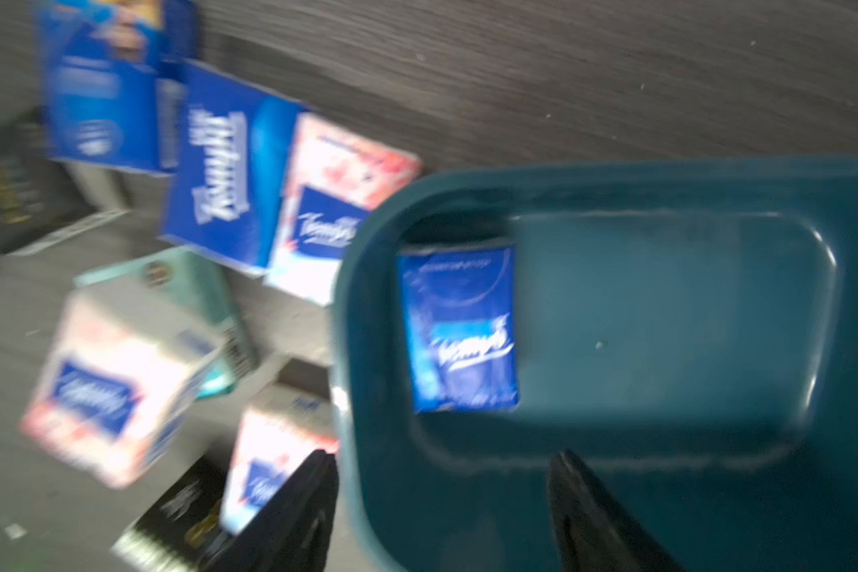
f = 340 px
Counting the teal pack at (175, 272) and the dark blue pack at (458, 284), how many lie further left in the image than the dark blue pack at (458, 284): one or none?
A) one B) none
A
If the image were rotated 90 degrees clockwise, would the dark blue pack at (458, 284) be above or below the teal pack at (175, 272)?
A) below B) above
A
